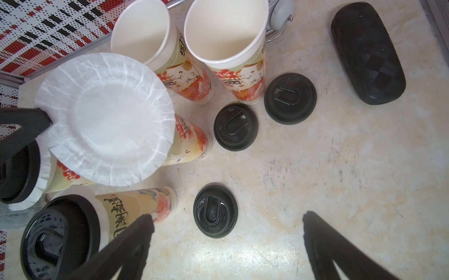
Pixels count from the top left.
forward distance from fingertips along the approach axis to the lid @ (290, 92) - 22.2 centimeters
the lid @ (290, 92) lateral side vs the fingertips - right
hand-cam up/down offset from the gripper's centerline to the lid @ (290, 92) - up 3.0 centimeters
